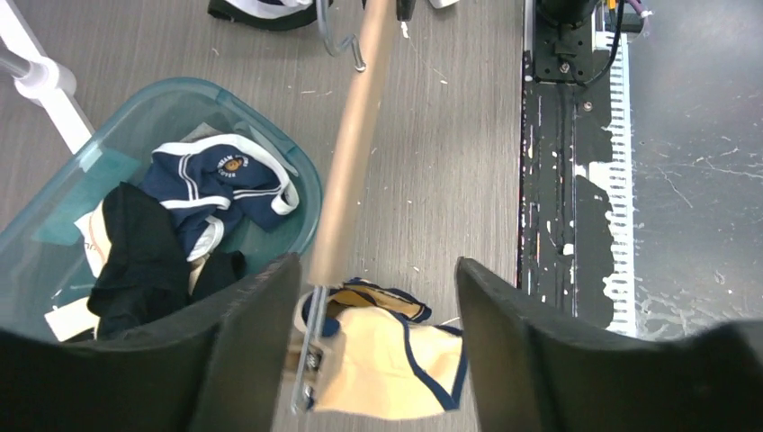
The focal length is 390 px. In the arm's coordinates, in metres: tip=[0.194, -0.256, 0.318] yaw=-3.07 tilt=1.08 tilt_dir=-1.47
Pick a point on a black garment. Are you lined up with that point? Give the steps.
Black garment: at (139, 292)
Where the gripper would land if lowered vertically: (391, 288)
Error right in the picture ≈ -0.224 m
Error up in the picture ≈ -0.008 m
Picture right, in the arm's axes = (cos(yaw), sin(yaw)) = (cos(-3.07), sin(-3.07)) = (-0.997, -0.072)
Picture up, in the arm's axes = (-sin(yaw), cos(yaw)) = (0.072, -0.997)
Move = error right × picture right + error up × picture up = -0.224 × (-0.997, -0.072) + (-0.008) × (0.072, -0.997) = (0.223, 0.024) m
New position = tip + move = (0.194, -0.256) + (0.223, 0.024) = (0.417, -0.232) m
Distance to move = √(0.223² + 0.024²) = 0.224 m
Lined up (within 0.02 m)? 0.224 ≥ 0.02, so no
